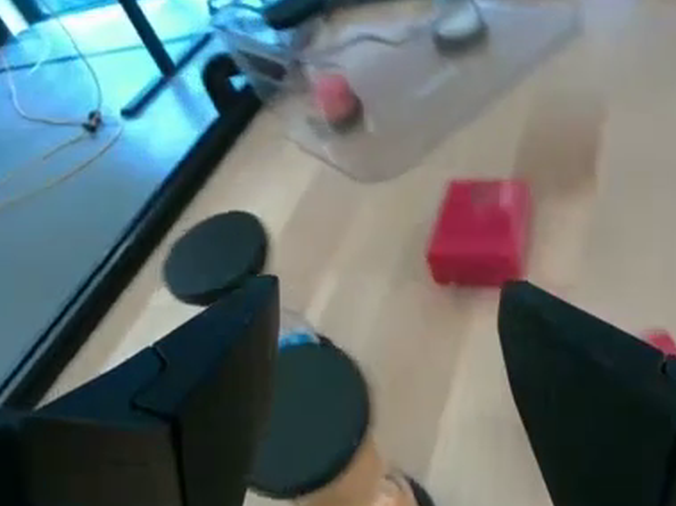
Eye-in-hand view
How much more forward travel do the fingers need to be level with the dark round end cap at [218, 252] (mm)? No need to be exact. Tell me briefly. 117 mm or so.
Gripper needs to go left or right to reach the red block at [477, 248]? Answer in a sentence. That's right.
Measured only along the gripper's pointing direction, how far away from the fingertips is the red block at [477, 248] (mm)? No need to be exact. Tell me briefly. Around 164 mm forward.
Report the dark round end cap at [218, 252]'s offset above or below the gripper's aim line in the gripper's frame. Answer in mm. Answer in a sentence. It's 44 mm down.
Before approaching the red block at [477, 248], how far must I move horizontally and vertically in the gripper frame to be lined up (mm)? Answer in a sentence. Go 60 mm to the right and 64 mm down.
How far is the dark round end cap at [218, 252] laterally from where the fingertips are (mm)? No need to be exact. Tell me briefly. Best guess: 57 mm to the left.
